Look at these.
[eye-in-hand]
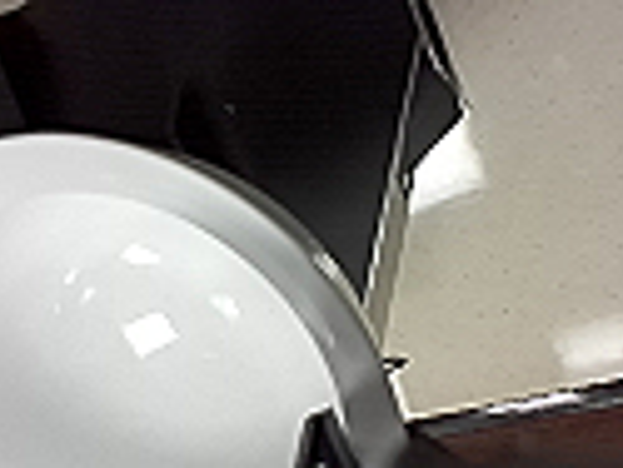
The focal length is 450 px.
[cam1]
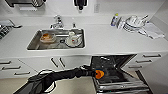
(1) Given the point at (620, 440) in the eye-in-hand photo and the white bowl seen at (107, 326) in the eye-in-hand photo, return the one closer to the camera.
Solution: white bowl seen at (107, 326) in the eye-in-hand photo
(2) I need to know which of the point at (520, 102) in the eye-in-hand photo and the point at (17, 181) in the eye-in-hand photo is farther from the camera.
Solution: point at (520, 102) in the eye-in-hand photo
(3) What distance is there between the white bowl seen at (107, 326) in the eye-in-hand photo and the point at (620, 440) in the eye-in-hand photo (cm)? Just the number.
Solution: 87.6
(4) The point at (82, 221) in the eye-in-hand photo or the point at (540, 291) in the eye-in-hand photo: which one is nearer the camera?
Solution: point at (82, 221) in the eye-in-hand photo
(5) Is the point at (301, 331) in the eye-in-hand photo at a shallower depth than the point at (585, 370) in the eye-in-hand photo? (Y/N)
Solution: Y.
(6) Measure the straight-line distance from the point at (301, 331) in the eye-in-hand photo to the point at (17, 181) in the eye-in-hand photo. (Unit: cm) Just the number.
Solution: 10.4
